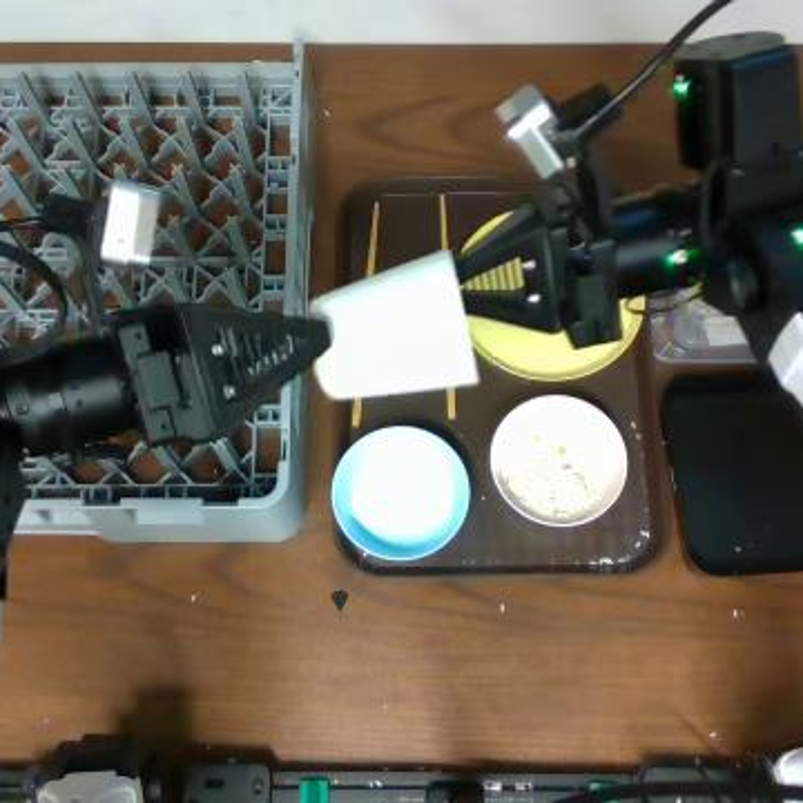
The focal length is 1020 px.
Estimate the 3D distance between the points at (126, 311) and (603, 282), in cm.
25.6
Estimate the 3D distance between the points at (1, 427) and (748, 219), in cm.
39.4
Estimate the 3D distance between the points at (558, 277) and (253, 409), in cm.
19.2
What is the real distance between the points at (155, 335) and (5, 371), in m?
0.077
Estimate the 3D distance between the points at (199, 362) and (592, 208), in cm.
23.8
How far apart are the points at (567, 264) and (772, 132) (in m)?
0.123
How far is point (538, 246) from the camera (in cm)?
56.2
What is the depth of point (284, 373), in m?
0.502
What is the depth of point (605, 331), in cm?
55.7
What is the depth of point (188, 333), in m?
0.469
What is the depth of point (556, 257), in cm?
56.3
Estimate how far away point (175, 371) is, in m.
0.470
